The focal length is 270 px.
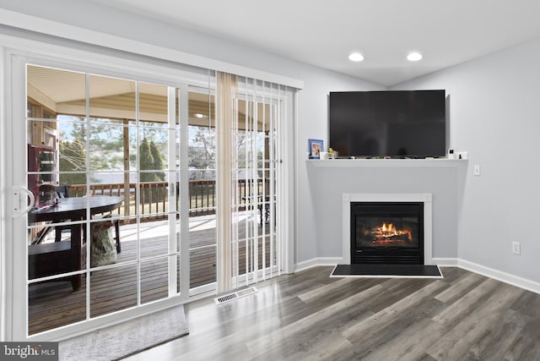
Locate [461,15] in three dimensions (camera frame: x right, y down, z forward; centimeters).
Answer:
(156, -134, 223)

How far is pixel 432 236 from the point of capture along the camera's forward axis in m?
3.43

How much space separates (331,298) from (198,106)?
87.8 inches

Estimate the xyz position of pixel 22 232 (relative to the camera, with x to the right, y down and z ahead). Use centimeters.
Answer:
(-171, 36, 188)

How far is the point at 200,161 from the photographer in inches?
105

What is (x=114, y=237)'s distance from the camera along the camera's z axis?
88.3 inches

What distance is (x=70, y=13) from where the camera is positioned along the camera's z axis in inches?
77.1

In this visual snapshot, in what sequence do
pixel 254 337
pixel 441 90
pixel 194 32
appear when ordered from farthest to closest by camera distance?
pixel 441 90 → pixel 194 32 → pixel 254 337

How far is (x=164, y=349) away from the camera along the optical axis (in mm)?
1874

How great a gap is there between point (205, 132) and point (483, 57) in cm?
317

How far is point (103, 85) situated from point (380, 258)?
3.48m

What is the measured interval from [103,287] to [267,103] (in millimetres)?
2340

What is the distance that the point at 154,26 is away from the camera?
2.29 metres

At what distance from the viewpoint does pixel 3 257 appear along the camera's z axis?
181cm

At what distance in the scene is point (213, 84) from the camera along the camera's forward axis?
2.61 meters

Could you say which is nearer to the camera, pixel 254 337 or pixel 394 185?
pixel 254 337

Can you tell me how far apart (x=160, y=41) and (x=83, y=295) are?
217 centimetres

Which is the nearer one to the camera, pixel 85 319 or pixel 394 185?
pixel 85 319

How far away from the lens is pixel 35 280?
194 cm

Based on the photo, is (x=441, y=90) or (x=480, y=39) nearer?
(x=480, y=39)

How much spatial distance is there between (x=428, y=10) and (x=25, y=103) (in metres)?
3.06

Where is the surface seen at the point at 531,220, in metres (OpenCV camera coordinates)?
(2.62, 0.40, 2.73)

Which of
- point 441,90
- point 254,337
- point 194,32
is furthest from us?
point 441,90
